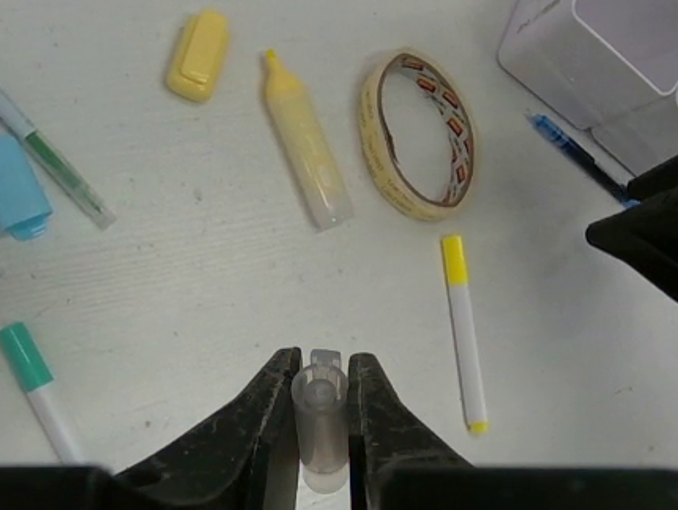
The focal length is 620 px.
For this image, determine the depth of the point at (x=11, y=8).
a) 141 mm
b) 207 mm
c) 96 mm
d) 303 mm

d

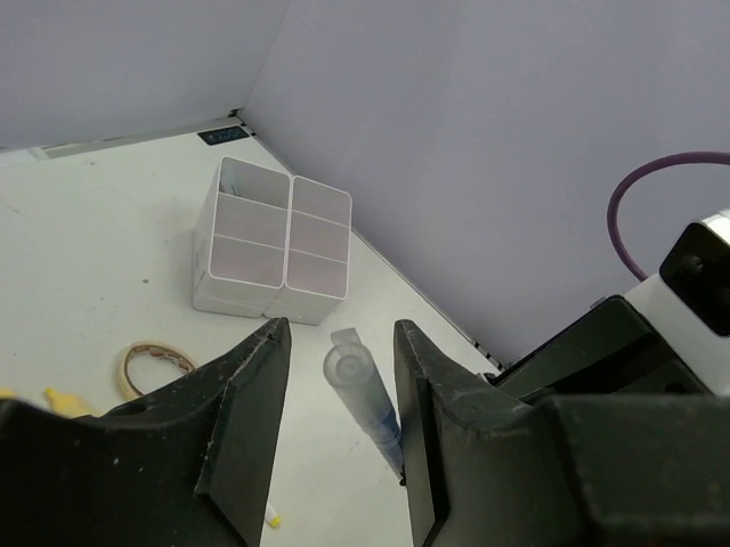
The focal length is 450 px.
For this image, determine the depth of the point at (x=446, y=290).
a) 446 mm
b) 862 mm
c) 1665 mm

b

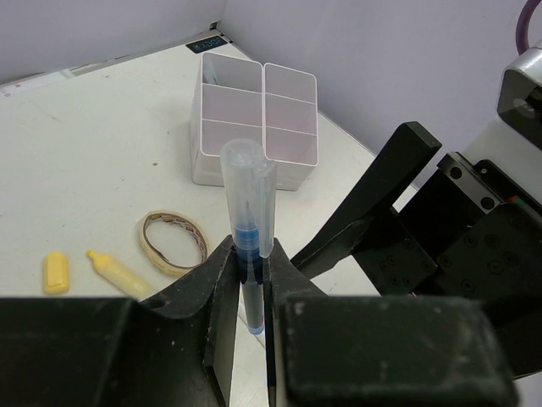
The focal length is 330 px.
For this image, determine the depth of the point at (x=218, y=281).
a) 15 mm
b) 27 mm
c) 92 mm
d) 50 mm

c

